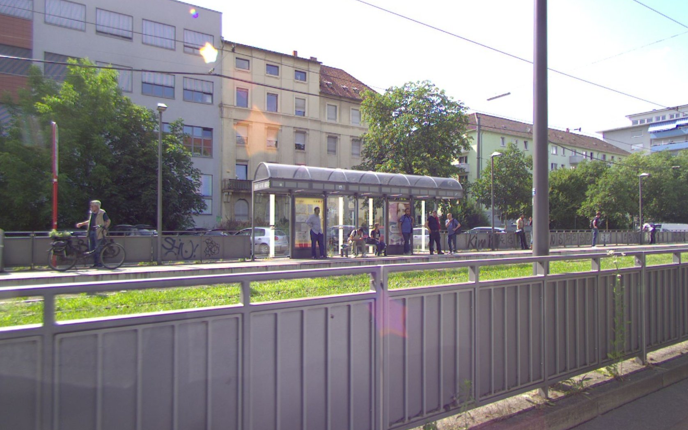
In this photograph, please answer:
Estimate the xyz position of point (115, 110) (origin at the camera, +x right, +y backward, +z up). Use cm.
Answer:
(-1459, -2556, 643)

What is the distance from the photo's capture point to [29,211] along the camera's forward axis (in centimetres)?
2060

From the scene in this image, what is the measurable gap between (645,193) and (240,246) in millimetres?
57692

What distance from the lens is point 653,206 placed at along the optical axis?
56.9 m

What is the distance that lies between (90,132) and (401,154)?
825 inches

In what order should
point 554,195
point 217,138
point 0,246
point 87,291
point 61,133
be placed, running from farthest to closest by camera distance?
point 554,195 > point 217,138 > point 61,133 > point 0,246 > point 87,291

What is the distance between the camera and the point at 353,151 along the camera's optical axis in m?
46.6

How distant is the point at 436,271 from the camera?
1237 cm

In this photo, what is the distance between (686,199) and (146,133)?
65088 millimetres

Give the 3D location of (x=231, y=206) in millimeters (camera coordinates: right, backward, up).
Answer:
(-10764, -38447, 729)

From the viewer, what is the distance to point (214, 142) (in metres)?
37.7

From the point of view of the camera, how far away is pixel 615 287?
11.2 ft

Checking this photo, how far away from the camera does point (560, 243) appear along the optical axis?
2297 centimetres

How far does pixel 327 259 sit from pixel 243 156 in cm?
2933

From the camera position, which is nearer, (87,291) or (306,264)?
(87,291)

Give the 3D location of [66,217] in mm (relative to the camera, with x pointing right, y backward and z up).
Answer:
(-13933, -20086, -106)

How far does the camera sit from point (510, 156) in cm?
3336

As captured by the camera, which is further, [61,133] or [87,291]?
[61,133]

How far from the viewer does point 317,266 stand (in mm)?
12081

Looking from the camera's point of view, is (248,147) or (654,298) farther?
(248,147)

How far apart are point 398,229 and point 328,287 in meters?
7.69

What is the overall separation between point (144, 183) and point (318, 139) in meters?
24.7

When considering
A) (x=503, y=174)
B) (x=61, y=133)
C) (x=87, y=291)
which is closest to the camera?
(x=87, y=291)
